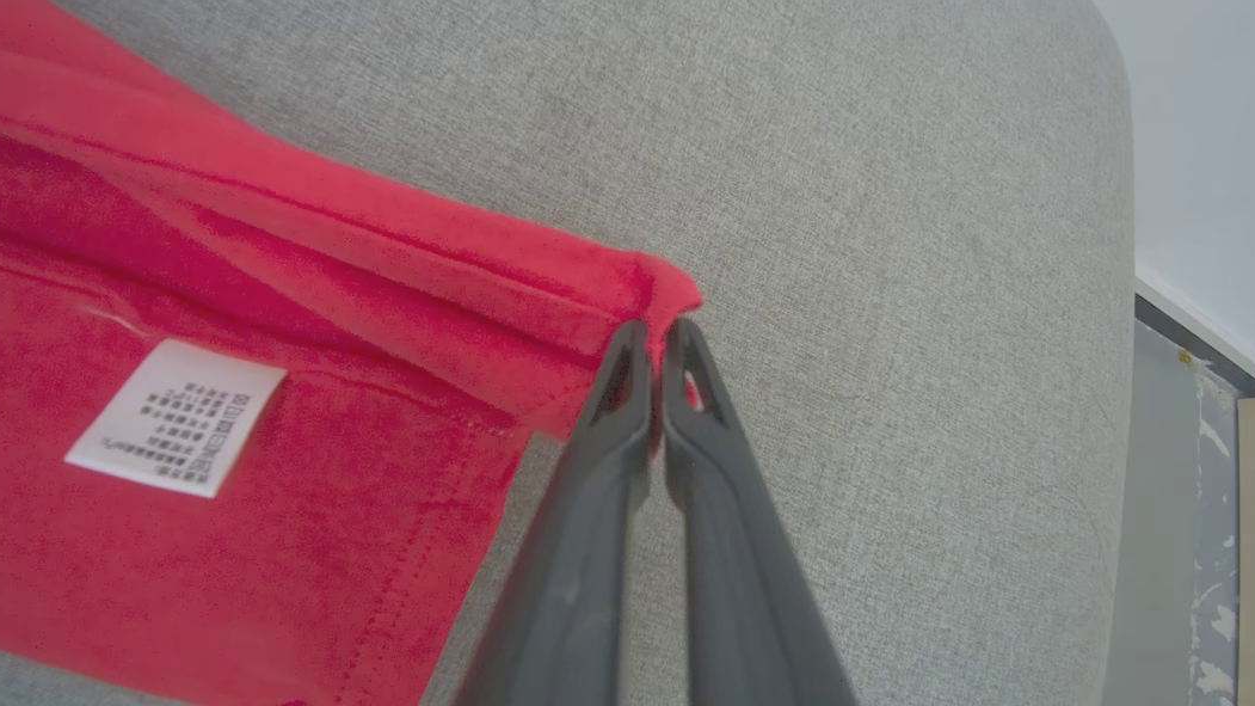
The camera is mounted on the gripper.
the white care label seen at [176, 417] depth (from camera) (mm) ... 113
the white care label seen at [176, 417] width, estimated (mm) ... 27
